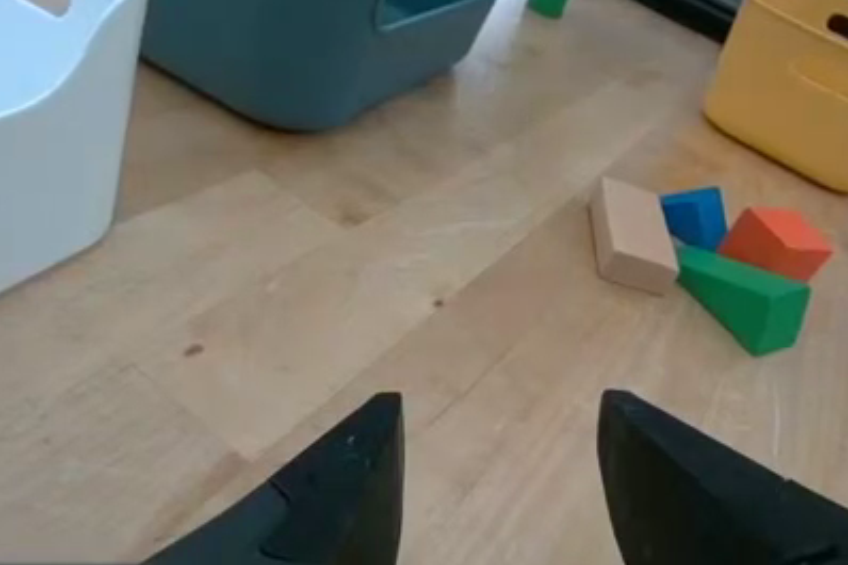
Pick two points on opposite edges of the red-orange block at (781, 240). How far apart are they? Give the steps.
True size ≈ 4.1 cm
Edges: (734, 225), (829, 256)
Size in the image = √((829 − 734)² + (256 − 225)²) = 100 px
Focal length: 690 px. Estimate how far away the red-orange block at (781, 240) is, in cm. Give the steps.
Depth = focal length × true size ÷ size in the image = 690 × 4.1 ÷ 100 = 28.3 cm
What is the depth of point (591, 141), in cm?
37.6
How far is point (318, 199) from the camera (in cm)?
26.0
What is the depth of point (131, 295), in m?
0.20
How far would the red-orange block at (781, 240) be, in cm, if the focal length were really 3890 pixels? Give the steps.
Depth = focal length × true size ÷ size in the image = 3890 × 4.1 ÷ 100 = 159.5 cm
